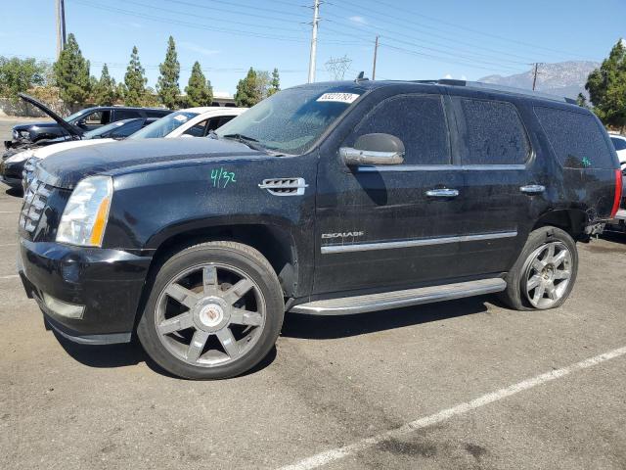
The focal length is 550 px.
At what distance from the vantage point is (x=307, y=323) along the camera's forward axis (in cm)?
456

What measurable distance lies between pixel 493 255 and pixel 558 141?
1323 millimetres

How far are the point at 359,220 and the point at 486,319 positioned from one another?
6.41 feet

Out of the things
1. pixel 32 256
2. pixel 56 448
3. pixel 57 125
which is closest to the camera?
pixel 56 448

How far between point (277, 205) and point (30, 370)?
185 centimetres

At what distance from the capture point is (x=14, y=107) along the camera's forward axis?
5531 cm

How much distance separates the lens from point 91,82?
55.7m

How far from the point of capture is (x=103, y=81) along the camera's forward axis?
196ft

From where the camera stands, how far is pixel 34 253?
3139mm

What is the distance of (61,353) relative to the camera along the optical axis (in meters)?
3.66

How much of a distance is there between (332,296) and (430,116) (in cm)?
159

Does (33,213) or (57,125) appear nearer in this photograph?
(33,213)

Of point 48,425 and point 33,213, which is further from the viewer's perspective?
point 33,213

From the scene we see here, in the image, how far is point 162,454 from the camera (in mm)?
2637

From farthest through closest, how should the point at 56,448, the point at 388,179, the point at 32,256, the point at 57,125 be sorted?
the point at 57,125, the point at 388,179, the point at 32,256, the point at 56,448

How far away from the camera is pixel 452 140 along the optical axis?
13.9 ft

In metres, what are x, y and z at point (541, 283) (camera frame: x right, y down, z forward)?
(2.17, 0.46, 5.19)

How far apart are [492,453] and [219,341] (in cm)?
170

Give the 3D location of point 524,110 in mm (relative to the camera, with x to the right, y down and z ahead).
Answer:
(1885, -1110, 4855)

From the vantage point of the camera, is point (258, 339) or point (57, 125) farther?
point (57, 125)

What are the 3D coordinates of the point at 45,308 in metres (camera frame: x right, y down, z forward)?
(-1.57, 0.43, 3.20)

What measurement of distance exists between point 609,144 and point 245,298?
13.8 ft

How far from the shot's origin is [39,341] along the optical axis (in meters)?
3.84
